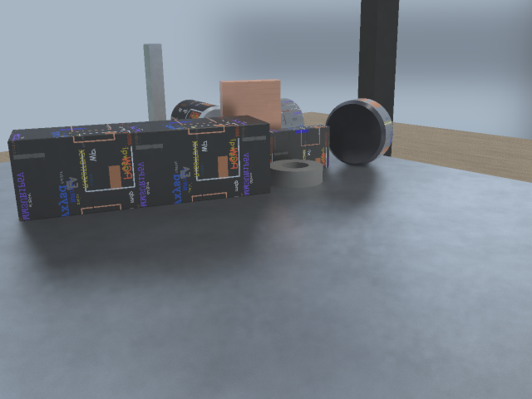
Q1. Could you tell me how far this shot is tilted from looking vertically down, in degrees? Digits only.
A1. 74

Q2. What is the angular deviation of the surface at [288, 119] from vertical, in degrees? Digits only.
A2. 19

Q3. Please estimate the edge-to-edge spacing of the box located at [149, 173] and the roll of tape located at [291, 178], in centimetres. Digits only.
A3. 1.4

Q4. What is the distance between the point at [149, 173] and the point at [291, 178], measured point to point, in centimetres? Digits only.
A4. 16.0

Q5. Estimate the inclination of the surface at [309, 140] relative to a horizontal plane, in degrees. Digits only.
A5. 90

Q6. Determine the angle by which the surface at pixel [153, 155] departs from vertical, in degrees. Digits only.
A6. 0

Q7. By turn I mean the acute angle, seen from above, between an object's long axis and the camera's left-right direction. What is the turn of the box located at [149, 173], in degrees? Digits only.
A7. 21

